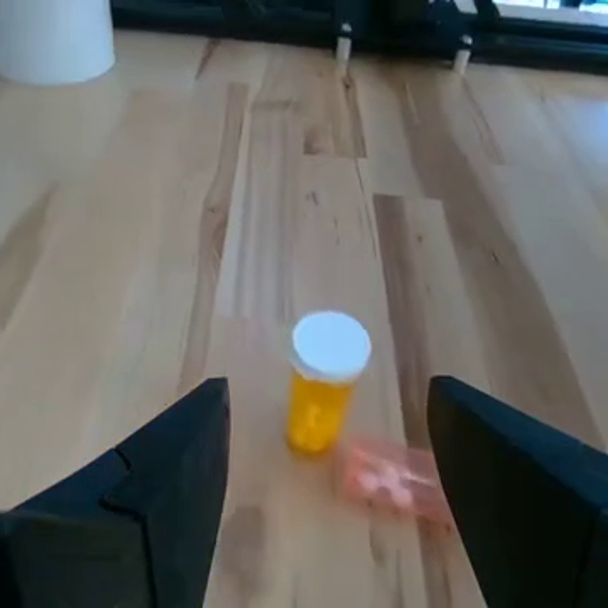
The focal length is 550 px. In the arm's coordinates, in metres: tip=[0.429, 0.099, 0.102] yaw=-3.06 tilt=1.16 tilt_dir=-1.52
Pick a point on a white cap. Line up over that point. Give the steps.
White cap: pixel (330, 338)
Spot straight below the gripper: (295, 589)
Gap right in the image ≈ 0.007 m
Gap up in the image ≈ 0.058 m
Image right, in the arm's axes = (cos(yaw), sin(yaw)) = (cos(-3.06), sin(-3.06)) = (-0.997, -0.082)
Image up, in the arm's axes = (-sin(yaw), cos(yaw)) = (0.082, -0.997)
Move = gap right × image right + gap up × image up = 0.007 × (-0.997, -0.082) + 0.058 × (0.082, -0.997) = (-0.002, -0.058) m
Goal = tip + move = (0.429, 0.099) + (-0.002, -0.058) = (0.427, 0.041) m
Distance to move = √((-0.002)² + (-0.058)²) = 0.058 m
Already lined up (within 0.02 m)? 0.058 ≥ 0.02, so no
